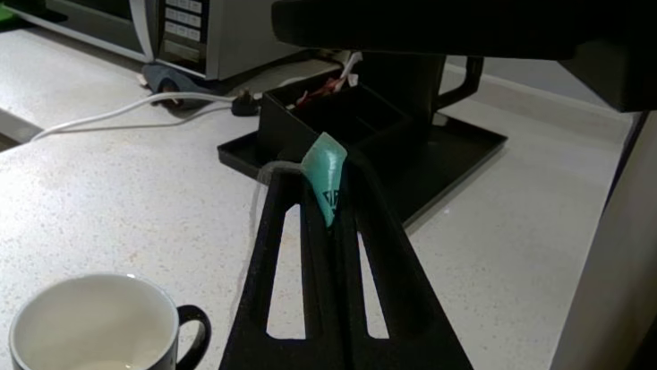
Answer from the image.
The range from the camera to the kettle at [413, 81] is seventy-eight centimetres.
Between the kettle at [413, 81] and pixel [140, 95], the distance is thirty-nine centimetres.
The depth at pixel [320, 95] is seventy centimetres.
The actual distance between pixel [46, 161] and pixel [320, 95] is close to thirty-two centimetres.
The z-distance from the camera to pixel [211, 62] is eighty-three centimetres.
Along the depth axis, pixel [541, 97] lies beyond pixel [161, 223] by forty-two centimetres.
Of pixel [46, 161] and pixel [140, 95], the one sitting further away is pixel [140, 95].
